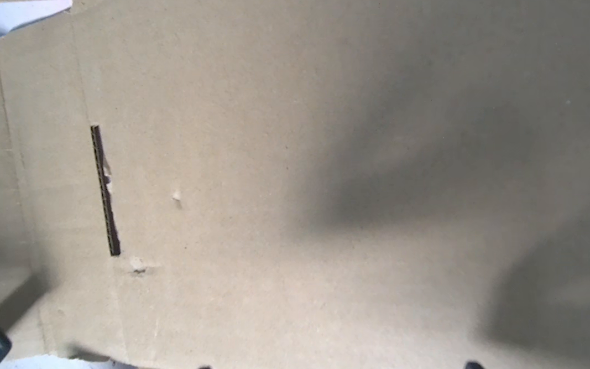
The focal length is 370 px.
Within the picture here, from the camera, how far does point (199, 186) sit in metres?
0.160

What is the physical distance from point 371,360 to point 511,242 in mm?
64

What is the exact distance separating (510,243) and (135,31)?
0.161 m

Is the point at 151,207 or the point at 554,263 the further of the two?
the point at 151,207

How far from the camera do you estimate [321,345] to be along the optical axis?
145 mm

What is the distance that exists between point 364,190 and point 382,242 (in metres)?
0.018

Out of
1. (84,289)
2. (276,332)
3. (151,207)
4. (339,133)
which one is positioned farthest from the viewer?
(84,289)

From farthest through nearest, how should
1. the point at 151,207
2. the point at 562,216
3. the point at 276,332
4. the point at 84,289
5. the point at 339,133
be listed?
the point at 84,289 → the point at 151,207 → the point at 276,332 → the point at 339,133 → the point at 562,216

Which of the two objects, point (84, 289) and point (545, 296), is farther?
point (84, 289)

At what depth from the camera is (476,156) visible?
104 mm

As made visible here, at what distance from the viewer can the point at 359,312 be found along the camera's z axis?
0.440 ft

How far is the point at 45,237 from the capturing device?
0.742 ft

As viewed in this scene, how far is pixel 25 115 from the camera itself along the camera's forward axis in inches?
8.47

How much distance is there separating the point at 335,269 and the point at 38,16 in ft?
0.606

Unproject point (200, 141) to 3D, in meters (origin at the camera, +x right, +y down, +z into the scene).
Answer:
(-0.037, -0.016, 0.155)

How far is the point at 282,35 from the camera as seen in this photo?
0.419 feet

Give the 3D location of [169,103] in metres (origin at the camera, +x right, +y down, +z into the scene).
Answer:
(-0.051, -0.032, 0.160)

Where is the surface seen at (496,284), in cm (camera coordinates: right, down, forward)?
(6.1, 2.8, 10.8)

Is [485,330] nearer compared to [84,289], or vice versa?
[485,330]

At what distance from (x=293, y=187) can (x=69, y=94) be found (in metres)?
0.129

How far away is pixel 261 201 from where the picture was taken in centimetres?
14.6

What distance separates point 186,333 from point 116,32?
0.423 feet

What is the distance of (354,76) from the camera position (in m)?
0.118
